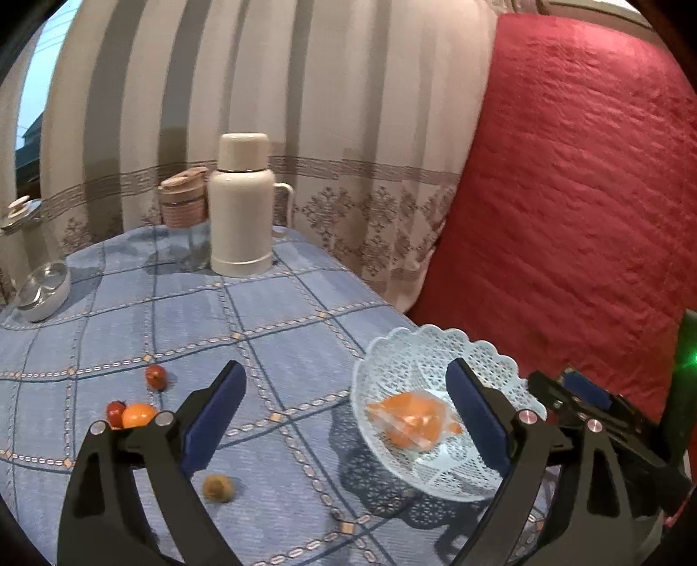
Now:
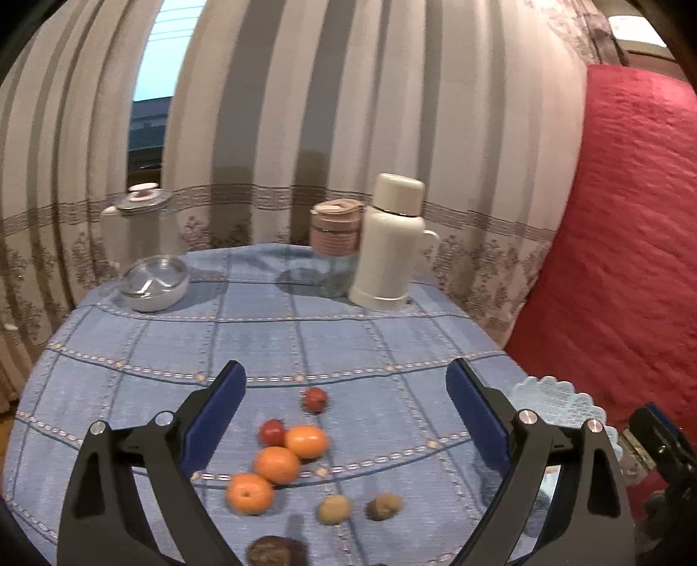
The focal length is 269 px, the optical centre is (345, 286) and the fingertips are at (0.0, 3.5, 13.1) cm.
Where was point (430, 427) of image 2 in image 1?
[275, 397]
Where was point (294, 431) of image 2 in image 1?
[130, 410]
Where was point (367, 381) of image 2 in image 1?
[210, 352]
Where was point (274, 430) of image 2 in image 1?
[115, 411]
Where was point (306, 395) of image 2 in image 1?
[146, 374]
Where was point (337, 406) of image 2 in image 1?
[179, 382]
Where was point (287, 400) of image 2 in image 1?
[135, 382]
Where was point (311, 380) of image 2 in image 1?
[158, 358]
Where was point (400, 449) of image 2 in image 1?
[239, 425]
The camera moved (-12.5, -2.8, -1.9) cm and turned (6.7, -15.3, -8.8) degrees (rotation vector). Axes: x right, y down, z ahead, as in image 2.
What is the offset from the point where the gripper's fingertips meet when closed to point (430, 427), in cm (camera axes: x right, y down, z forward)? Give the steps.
Match in image 1: (275, 397)
Lens distortion: too large to triangulate
Depth ≈ 27.5 cm
Right of the camera ≈ 10.1 cm
Down from the camera ≈ 16.7 cm
From the fingertips = (right, down, depth) - fingertips = (10.1, 16.7, 27.5) - (0.0, 3.5, 13.1) = (10.1, 13.2, 14.4) cm
Between the fingers? no
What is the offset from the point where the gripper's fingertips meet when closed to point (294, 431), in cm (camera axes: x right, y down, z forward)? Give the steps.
Match in image 1: (130, 410)
Lens distortion: too large to triangulate
Depth ≈ 22.4 cm
Right of the camera ≈ -4.8 cm
Down from the camera ≈ 13.7 cm
From the fingertips = (right, down, depth) - fingertips = (-4.8, 13.7, 22.4) - (0.0, 3.5, 13.1) = (-4.8, 10.2, 9.3) cm
Between the fingers? no
